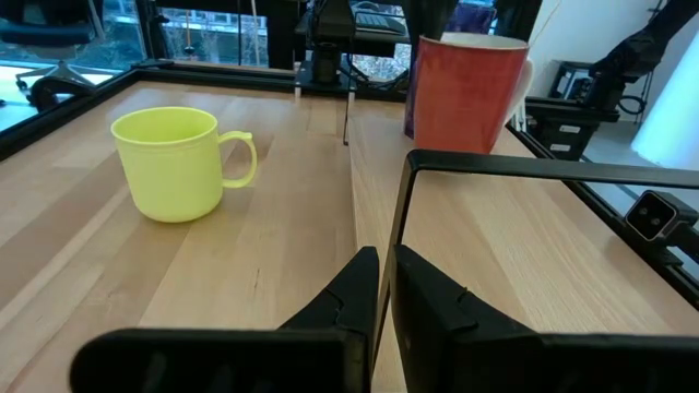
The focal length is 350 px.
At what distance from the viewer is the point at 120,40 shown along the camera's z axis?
9.508 ft

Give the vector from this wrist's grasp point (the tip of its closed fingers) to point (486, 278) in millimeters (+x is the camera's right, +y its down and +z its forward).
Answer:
(93, 42, 162)

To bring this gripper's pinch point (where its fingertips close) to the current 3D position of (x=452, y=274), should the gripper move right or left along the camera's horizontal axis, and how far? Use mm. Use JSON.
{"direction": "right", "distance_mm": 67}

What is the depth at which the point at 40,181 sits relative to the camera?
1.236 feet

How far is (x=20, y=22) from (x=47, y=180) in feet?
9.730

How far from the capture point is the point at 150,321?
0.254 m

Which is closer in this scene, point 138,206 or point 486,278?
point 486,278

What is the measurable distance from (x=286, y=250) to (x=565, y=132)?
75.9cm

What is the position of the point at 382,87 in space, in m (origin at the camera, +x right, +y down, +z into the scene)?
(0.065, -0.242, 0.764)

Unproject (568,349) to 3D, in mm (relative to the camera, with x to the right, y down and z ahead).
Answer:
(21, 15, 34)

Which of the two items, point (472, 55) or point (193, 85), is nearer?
point (472, 55)

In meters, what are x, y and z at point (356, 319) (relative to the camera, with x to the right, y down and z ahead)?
(0.001, 0.021, 0.061)

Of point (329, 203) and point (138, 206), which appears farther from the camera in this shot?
point (329, 203)

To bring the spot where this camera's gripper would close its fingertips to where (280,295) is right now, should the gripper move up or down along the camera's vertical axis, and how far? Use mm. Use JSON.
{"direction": "down", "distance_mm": 59}

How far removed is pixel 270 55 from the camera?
1048mm

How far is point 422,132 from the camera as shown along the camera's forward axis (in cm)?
36.7

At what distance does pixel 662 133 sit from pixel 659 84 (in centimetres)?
47.0

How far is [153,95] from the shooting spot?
624 millimetres

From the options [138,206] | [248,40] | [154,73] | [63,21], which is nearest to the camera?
[138,206]

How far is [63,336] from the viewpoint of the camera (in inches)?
9.33

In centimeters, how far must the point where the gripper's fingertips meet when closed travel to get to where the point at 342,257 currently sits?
22.6

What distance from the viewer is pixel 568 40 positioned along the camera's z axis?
3.204 metres

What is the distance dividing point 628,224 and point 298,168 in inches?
15.82

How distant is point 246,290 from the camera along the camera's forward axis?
0.940 feet

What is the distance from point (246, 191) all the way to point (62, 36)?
9.503ft

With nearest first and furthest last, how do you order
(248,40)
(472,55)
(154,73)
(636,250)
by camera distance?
(472,55) → (636,250) → (154,73) → (248,40)

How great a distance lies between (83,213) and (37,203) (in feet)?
0.160
